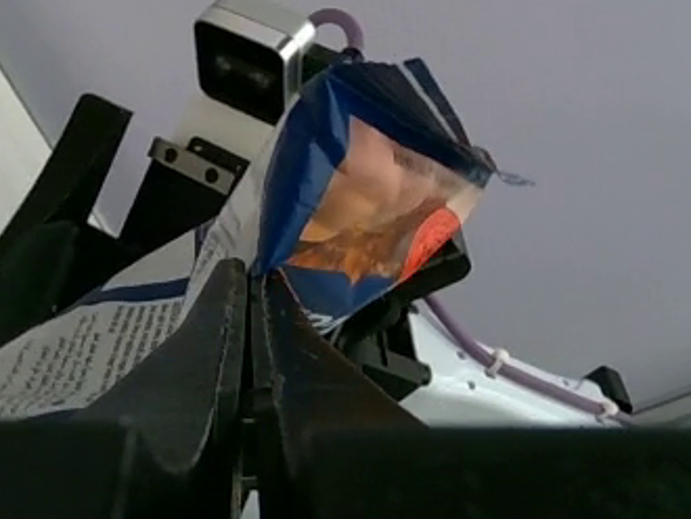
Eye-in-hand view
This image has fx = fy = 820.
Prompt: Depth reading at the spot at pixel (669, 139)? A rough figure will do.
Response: I'd estimate 75 cm.

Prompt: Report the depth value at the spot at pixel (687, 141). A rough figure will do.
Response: About 74 cm from the camera.

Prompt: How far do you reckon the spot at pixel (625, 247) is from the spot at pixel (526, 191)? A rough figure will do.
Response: Just about 11 cm.

